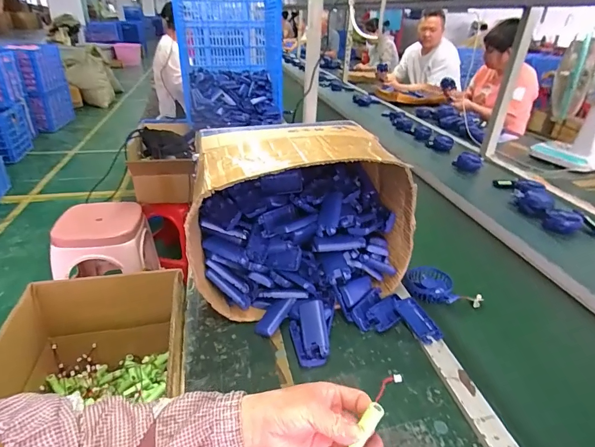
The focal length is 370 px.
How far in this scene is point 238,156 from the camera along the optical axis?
2.036 feet

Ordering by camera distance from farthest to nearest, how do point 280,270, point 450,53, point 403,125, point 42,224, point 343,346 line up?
1. point 450,53
2. point 42,224
3. point 403,125
4. point 280,270
5. point 343,346

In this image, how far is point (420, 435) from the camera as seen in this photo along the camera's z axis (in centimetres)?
50.6

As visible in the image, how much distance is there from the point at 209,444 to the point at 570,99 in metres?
1.721

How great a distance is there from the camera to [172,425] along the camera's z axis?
35.3 centimetres

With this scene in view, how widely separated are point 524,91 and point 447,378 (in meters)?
1.918

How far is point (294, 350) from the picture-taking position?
626 mm

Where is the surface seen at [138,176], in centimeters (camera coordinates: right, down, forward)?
(-66.2, -19.8, 156.0)

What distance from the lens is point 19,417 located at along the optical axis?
295 millimetres

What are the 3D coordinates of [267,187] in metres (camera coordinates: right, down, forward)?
(-0.058, -0.071, 0.735)

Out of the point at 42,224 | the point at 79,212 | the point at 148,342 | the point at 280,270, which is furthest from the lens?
the point at 42,224

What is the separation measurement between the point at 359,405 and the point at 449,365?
0.283m

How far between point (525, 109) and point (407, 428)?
204.0 centimetres

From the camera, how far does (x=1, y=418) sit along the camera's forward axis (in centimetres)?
28.9

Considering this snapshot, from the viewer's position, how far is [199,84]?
1.845 metres

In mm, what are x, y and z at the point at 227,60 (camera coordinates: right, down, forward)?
(-380, -882, 2021)

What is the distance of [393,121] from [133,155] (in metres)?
1.298

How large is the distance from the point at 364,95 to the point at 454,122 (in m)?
0.807

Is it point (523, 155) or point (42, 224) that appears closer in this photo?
point (523, 155)

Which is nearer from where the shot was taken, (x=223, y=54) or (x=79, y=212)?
(x=79, y=212)

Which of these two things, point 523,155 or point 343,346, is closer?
point 343,346

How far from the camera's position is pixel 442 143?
1.593 meters

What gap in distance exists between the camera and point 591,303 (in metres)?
0.768
